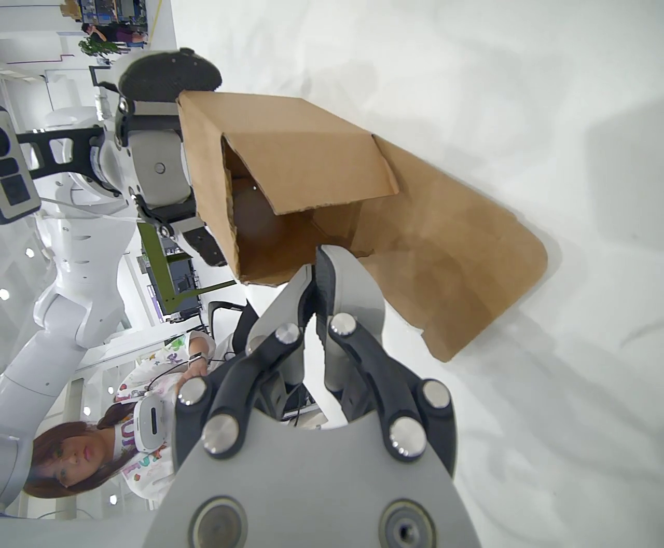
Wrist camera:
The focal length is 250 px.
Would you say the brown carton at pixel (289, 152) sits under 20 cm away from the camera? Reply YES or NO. YES
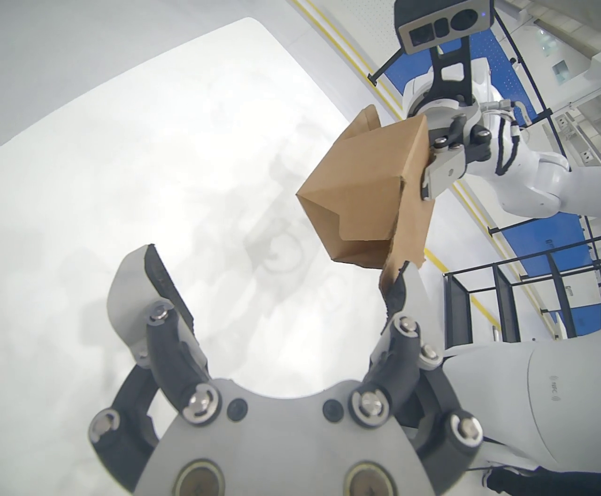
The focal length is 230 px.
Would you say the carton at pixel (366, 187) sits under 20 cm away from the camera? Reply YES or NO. YES
